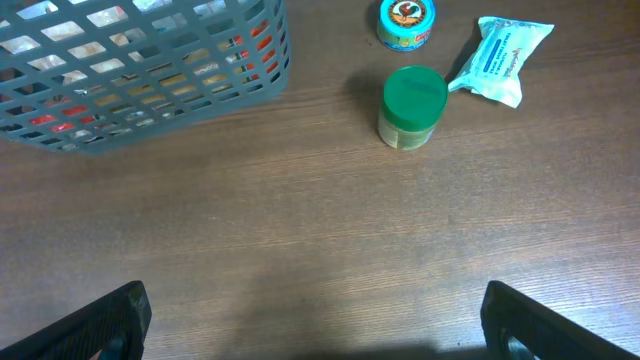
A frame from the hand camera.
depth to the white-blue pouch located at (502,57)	39.1 centimetres
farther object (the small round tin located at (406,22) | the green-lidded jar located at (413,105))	The small round tin
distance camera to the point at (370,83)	44.0 centimetres
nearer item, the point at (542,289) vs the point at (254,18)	The point at (254,18)
